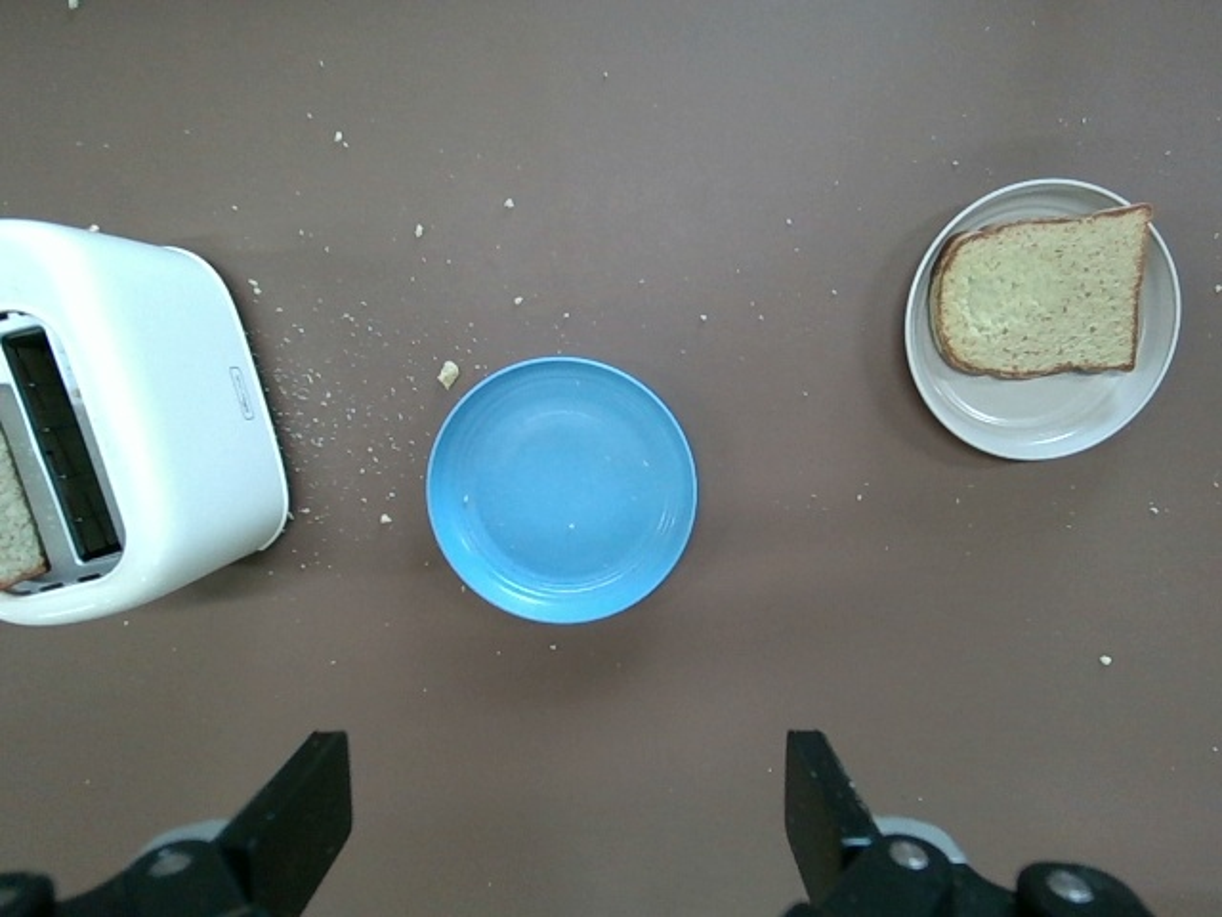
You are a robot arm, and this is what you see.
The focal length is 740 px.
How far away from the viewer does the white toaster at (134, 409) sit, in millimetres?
408 mm.
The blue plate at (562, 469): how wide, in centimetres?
19.8 cm.
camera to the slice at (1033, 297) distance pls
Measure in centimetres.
51.7 cm.
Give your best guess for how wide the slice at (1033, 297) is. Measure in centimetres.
13.9 cm.
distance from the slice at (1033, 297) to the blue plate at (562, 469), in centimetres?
35.8 cm.
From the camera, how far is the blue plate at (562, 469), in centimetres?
55.9 cm.
